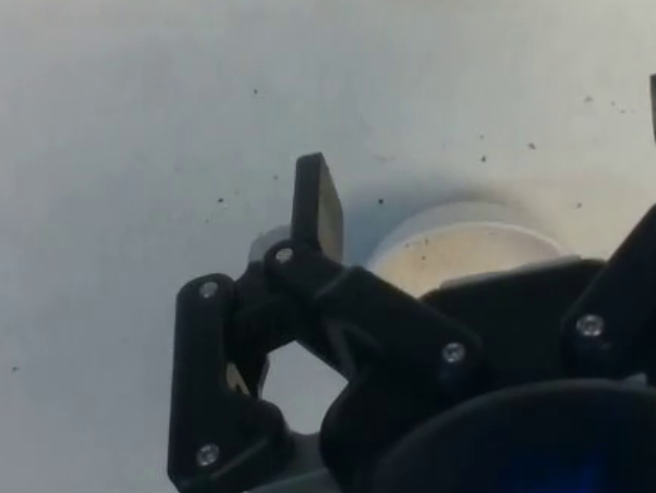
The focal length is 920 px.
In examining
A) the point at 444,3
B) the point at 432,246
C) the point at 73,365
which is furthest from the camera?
the point at 73,365

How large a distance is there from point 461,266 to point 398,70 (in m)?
0.105

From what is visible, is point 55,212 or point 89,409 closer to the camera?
point 55,212

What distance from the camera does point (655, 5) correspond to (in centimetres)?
39.6

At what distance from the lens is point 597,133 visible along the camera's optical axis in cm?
42.9

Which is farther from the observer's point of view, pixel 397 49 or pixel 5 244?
pixel 5 244

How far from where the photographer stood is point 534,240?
43.1 cm

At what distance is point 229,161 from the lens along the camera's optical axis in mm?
448

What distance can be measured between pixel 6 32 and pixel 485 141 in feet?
0.724

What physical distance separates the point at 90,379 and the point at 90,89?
17.6 cm

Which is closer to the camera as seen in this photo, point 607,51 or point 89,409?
point 607,51

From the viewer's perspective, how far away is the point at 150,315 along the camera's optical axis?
1.643 ft

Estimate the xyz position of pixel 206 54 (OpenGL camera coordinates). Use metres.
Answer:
(-0.054, 0.086, -0.420)

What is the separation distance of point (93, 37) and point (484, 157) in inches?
7.31

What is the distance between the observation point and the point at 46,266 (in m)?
0.487

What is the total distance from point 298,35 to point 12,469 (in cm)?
32.7

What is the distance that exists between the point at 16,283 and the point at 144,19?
0.166m

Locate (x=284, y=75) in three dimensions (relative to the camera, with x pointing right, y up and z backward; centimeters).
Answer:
(-2.0, 7.7, -42.3)

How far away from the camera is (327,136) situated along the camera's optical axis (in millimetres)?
438

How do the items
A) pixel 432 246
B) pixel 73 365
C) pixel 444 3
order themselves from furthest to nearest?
pixel 73 365 > pixel 432 246 > pixel 444 3

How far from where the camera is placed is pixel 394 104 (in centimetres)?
42.7

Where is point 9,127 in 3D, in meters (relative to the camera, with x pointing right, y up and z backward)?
(-0.149, 0.056, -0.446)

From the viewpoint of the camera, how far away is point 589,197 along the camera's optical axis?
1.469 feet
